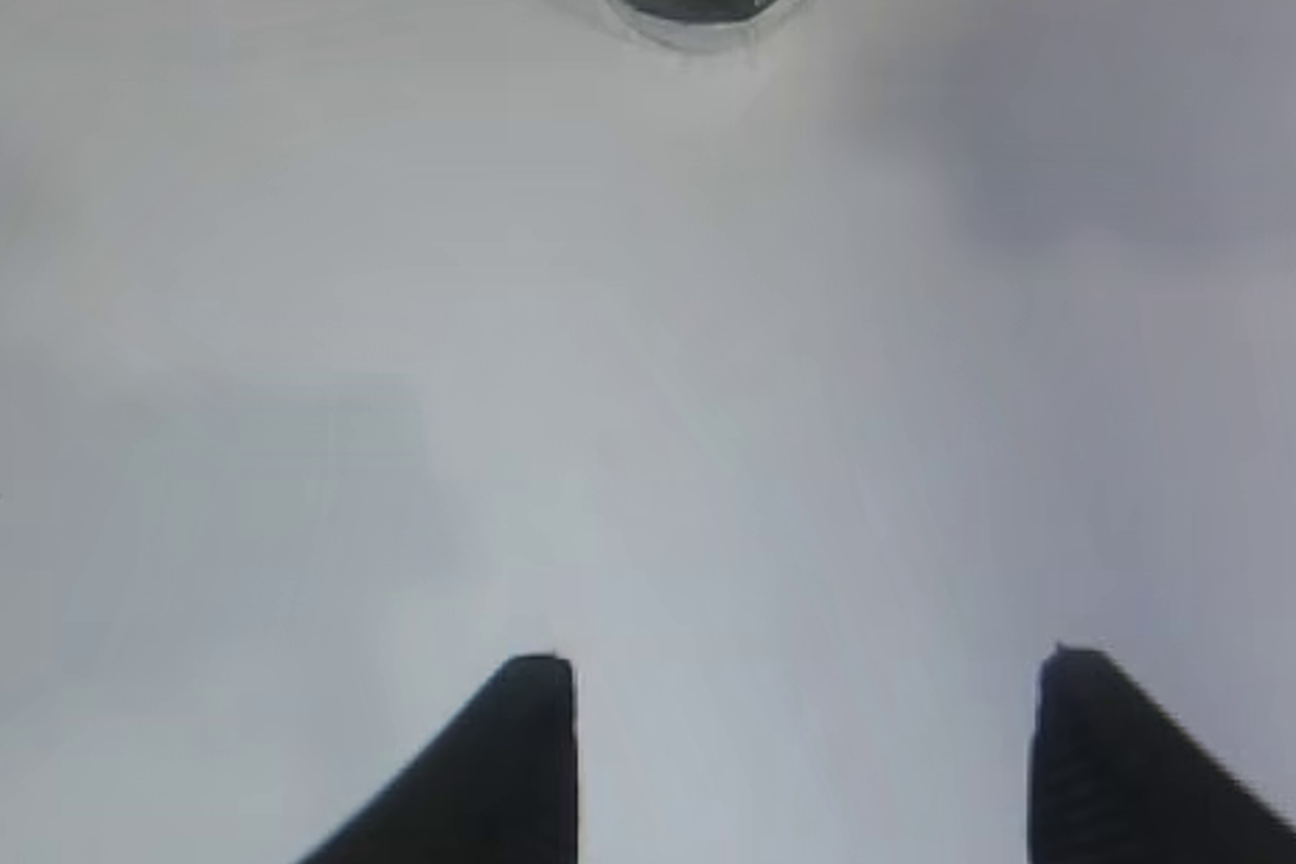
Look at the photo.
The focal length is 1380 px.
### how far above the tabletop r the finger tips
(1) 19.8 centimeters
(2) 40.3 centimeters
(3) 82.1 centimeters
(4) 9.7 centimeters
(1) 19.8 centimeters

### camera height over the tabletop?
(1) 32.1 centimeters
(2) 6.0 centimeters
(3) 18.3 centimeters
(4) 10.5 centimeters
(1) 32.1 centimeters

